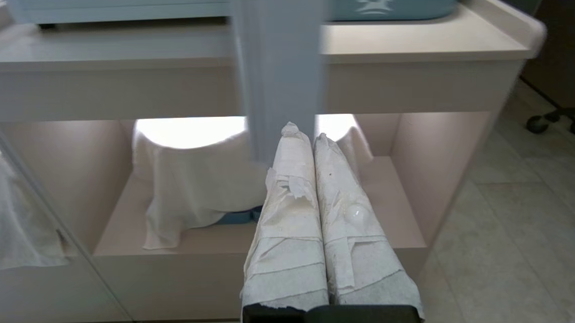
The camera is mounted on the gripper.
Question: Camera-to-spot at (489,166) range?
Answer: It's roughly 63.0 inches from the lens.

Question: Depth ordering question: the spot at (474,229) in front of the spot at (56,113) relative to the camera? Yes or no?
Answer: No

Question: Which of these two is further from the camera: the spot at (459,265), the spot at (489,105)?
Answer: The farther one is the spot at (459,265).

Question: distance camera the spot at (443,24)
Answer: Maybe 22.1 inches.

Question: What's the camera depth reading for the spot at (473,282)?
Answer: Its depth is about 46.3 inches.

